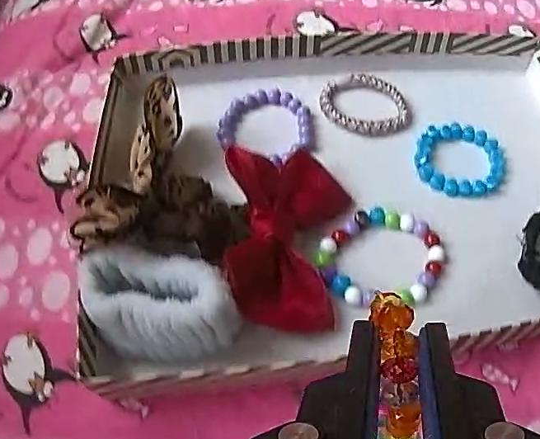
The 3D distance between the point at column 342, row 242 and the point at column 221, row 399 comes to 11.2 cm.
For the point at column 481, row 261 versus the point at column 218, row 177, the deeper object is the point at column 218, row 177.
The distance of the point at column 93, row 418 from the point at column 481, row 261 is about 23.5 cm.
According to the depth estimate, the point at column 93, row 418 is 24.2 cm from the camera.
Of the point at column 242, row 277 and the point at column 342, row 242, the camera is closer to the point at column 242, row 277.
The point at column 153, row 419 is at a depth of 24.1 cm.
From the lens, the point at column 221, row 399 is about 24.6 cm away.
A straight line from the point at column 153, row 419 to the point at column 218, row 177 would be 15.1 cm long.
